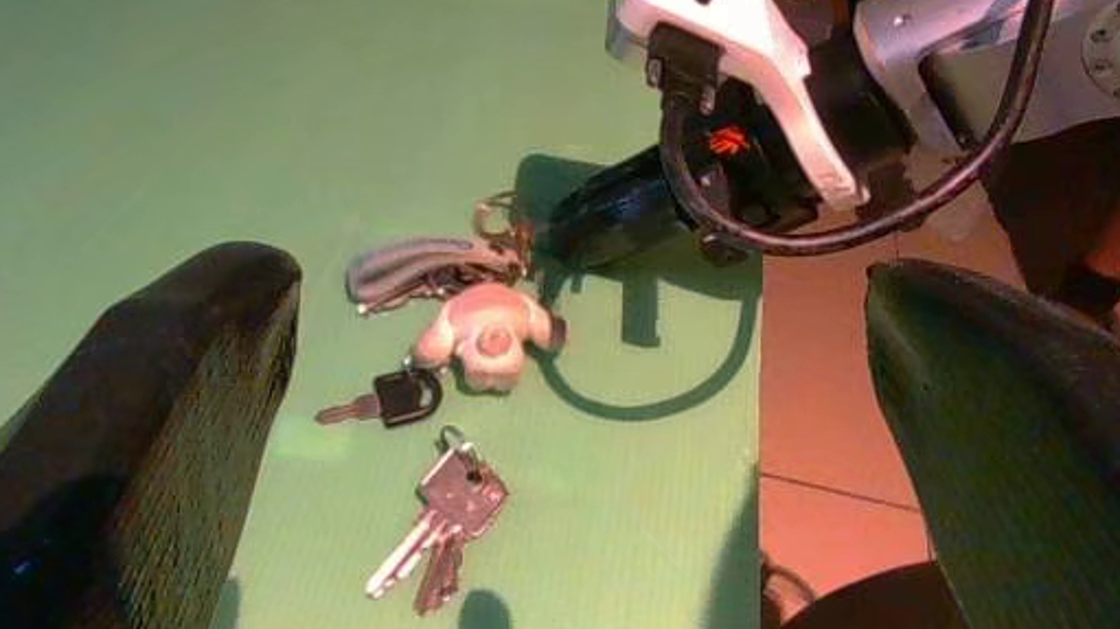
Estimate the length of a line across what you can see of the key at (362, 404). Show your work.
Physical size ≈ 4.0 cm
Edges: (319, 413), (439, 389)
Size in pixels = √((439 − 319)² + (413 − 389)²) = 122 px
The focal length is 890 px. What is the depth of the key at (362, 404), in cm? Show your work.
Distance from the camera = focal length × physical size ÷ size in pixels = 890 × 4.0 ÷ 122 = 29.2 cm
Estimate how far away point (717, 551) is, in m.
0.271
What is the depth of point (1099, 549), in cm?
6.4
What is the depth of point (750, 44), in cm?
25.9
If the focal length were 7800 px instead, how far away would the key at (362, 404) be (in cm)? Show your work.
Distance from the camera = focal length × physical size ÷ size in pixels = 7800 × 4.0 ÷ 122 = 255.7 cm
